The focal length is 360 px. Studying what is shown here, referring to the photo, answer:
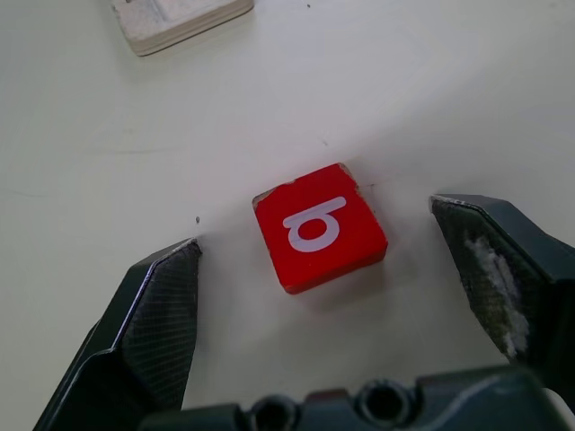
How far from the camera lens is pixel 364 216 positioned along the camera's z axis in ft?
0.314

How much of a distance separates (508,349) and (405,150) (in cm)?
6.6

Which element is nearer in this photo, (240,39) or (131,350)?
(131,350)

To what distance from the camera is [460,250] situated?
3.32 inches

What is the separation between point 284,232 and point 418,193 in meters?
0.044

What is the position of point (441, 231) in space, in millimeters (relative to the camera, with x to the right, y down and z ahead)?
(43, 4, 94)

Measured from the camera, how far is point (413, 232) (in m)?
0.105

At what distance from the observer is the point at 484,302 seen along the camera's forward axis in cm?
7.7

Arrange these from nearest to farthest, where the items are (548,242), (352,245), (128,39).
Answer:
(548,242)
(352,245)
(128,39)

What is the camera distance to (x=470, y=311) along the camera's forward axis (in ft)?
0.304

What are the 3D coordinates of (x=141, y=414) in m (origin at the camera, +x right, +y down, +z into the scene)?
(-0.026, 0.037, 0.066)

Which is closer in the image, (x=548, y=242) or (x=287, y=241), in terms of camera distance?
(x=548, y=242)

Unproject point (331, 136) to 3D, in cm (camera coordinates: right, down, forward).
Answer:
(1.7, -2.6, 11.9)

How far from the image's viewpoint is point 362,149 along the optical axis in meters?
0.116

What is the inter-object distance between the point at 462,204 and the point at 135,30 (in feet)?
0.422

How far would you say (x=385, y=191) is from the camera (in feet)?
0.362

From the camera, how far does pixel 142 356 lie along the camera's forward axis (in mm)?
66

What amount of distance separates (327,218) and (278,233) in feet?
0.045

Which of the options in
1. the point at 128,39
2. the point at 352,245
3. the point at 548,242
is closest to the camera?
the point at 548,242

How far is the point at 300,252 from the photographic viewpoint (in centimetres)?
9.3

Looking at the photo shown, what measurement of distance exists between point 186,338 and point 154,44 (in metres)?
0.114

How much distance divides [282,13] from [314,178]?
0.083 meters

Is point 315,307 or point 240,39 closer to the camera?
point 315,307
